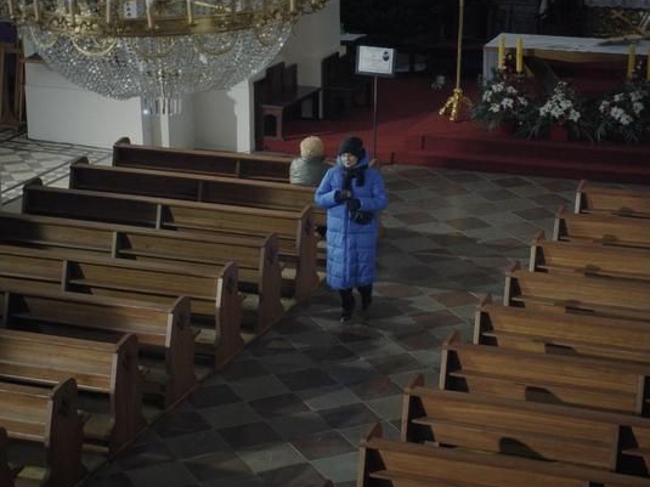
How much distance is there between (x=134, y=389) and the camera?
7.79 metres

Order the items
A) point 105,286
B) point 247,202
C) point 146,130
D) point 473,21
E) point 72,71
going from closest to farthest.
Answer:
point 72,71 → point 105,286 → point 247,202 → point 146,130 → point 473,21

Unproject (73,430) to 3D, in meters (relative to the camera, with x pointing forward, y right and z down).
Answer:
(7.18, -1.35, 1.01)

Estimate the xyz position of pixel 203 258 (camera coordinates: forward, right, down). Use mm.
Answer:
(9545, -869, 104)

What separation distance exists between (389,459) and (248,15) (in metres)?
2.18

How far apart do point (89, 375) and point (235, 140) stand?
7.33 meters

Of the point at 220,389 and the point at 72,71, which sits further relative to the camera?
the point at 220,389

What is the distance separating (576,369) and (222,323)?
2627mm

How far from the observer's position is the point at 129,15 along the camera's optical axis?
6105 mm

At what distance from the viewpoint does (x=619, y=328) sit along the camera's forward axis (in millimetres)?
7797

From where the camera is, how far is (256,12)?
5.80 meters

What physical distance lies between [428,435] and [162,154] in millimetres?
5711

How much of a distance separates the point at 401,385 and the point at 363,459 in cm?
247

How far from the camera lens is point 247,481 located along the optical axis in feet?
24.6

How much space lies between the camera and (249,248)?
31.2 feet

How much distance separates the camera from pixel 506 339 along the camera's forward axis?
7.93 meters

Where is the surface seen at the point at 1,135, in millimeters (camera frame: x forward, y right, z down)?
(15063, -3637, -1217)

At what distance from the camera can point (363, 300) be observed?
10.0 meters

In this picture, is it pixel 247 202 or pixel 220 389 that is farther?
pixel 247 202

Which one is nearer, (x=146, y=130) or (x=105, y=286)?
(x=105, y=286)

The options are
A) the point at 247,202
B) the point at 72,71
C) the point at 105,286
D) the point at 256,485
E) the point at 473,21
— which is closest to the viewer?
the point at 72,71

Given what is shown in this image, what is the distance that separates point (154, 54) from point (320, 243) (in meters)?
5.25

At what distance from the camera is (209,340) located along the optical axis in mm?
8955
